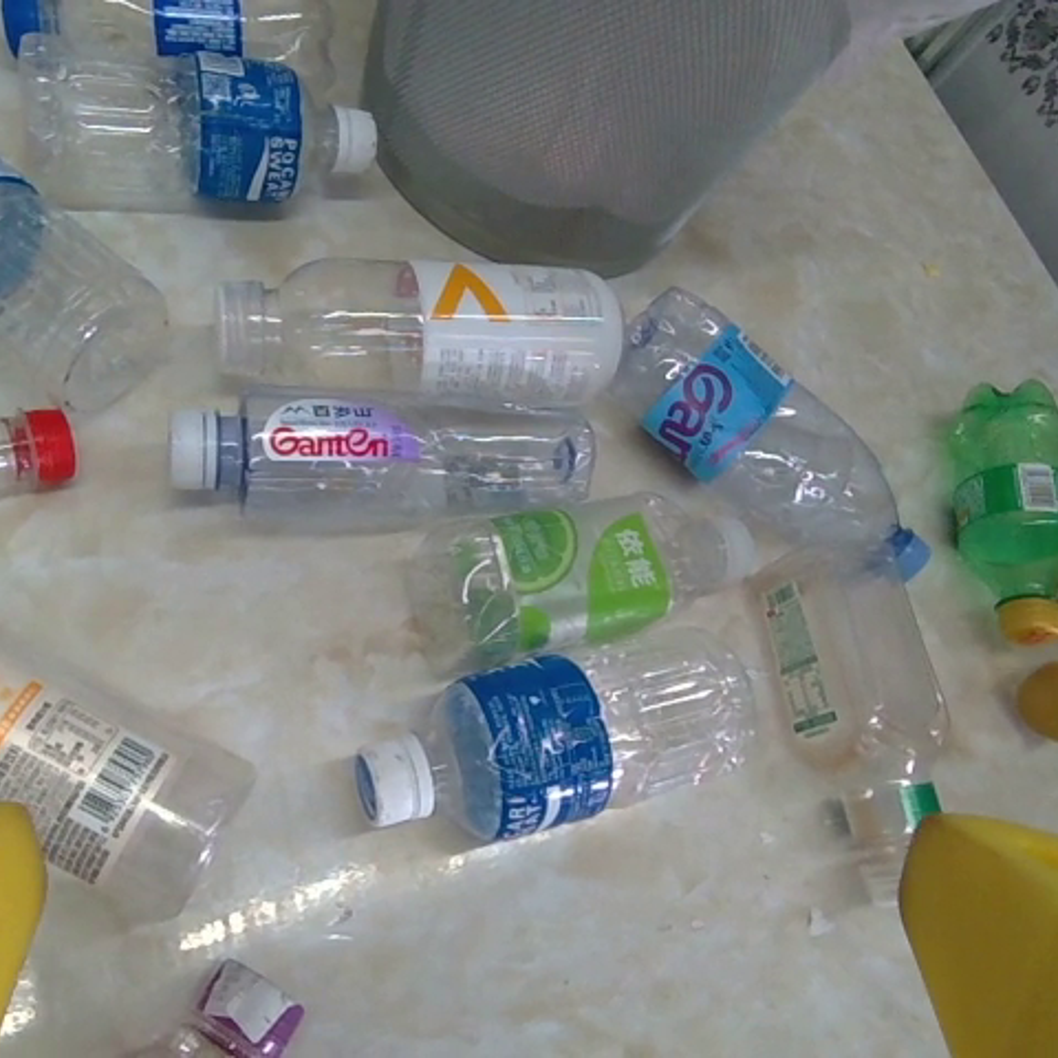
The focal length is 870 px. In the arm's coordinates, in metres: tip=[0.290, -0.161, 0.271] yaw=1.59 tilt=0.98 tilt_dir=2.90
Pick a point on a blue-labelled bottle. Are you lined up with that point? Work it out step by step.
Blue-labelled bottle: at (552, 739)
Where the gripper would land, going straight down: (217, 940)
Gap right in the picture ≈ 0.103 m
Gap up in the picture ≈ 0.067 m
Picture right, in the arm's axes = (cos(yaw), sin(yaw)) = (cos(1.59), sin(1.59)) = (-0.019, 1.000)
Picture up, in the arm's axes = (-sin(yaw), cos(yaw)) = (-1.000, -0.019)
Move = gap right * picture right + gap up * picture up = 0.103 * (-0.019, 1.000) + 0.067 * (-1.000, -0.019) = (-0.069, 0.102) m
Goal = tip + move = (0.290, -0.161) + (-0.069, 0.102) = (0.221, -0.059) m
Length of the move = sqrt((-0.069)^2 + 0.102^2) = 0.123 m
Lined up (within 0.02 m)? 0.123 >= 0.02, so no
